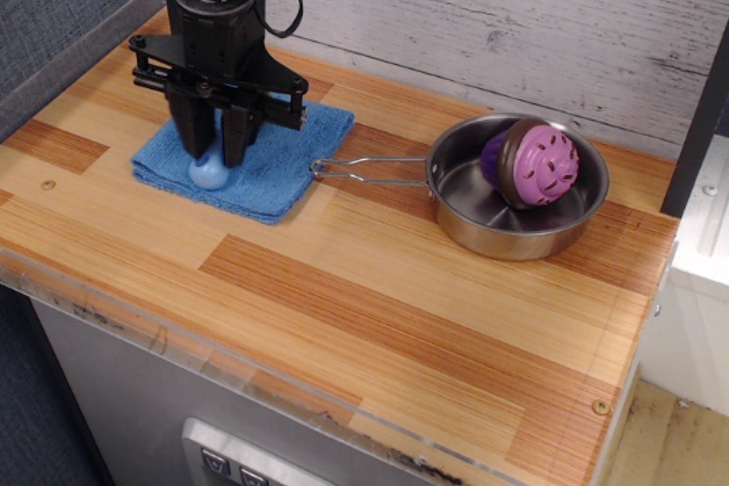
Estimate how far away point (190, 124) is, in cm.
46.6
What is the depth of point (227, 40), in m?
0.42
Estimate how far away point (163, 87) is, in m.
0.47
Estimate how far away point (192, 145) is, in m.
0.48
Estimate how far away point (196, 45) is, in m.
0.43
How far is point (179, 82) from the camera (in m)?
0.46
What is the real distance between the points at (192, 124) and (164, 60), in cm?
3.9
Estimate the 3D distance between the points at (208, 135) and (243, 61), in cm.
6.6
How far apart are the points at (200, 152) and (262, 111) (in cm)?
5.7
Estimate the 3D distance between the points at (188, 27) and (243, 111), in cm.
5.3
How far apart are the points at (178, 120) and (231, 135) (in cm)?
3.3
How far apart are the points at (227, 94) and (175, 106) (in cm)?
3.0
